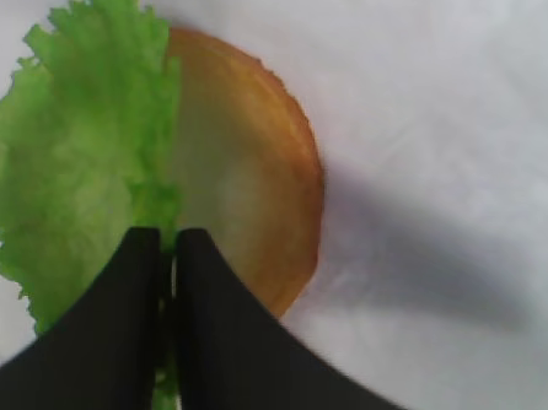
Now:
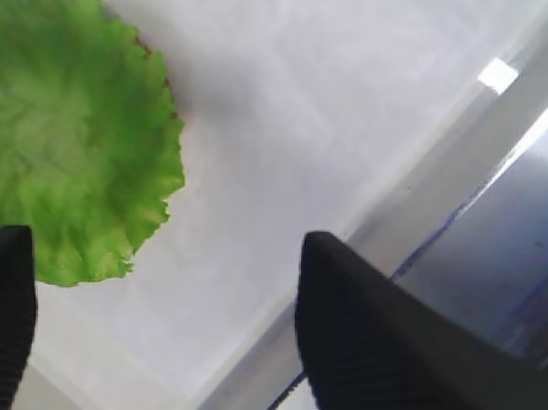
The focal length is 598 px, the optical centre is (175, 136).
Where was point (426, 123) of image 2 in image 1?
out of view
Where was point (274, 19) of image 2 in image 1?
[480, 15]
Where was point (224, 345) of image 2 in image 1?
out of view
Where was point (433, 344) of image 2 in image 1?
on the gripper
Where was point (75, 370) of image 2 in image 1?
out of view
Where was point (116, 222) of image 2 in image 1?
hidden
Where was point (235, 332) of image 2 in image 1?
out of view
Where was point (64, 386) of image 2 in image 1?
out of view
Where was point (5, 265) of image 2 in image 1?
on the gripper
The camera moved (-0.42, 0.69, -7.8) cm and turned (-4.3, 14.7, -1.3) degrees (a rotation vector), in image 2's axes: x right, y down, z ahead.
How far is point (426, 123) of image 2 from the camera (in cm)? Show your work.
In image 1: out of view, so can't triangulate
Depth ≈ 21.9 cm
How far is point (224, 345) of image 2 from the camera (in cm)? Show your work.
In image 1: out of view, so can't triangulate
Depth ≈ 25.3 cm
